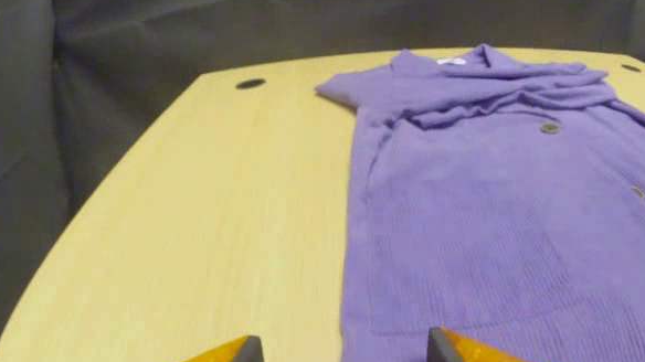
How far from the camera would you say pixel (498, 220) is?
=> I'd say 26.7 centimetres.
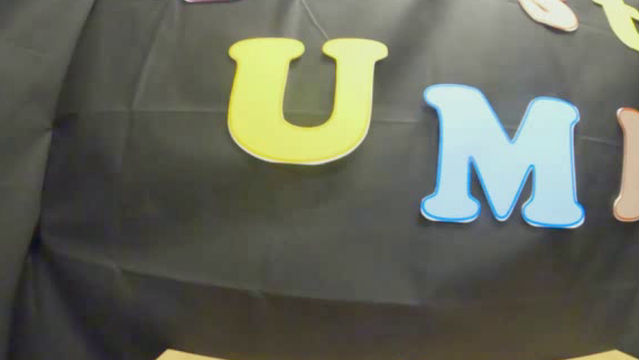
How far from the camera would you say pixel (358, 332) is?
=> I'd say 48.6 centimetres.
